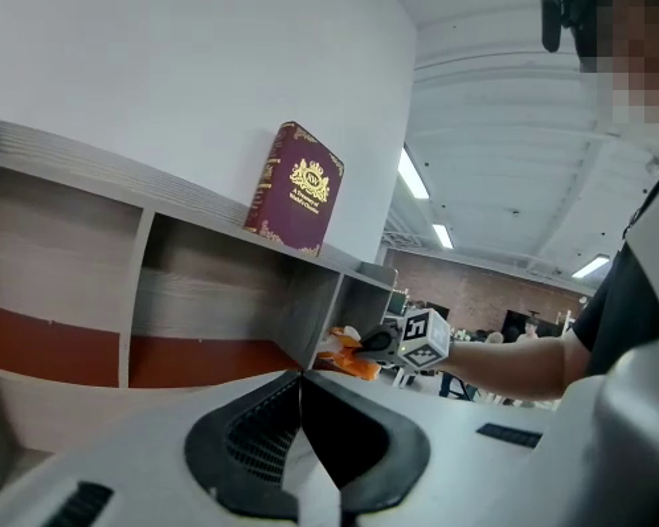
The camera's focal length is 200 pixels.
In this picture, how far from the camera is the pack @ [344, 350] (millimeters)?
It's 434 millimeters away.
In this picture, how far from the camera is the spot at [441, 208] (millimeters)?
It's 3152 millimeters away.
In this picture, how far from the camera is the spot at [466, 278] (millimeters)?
It's 4111 millimeters away.
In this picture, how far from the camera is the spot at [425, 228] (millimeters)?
It's 3948 millimeters away.
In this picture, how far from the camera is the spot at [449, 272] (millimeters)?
It's 4346 millimeters away.
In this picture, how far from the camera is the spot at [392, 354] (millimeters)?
It's 381 millimeters away.
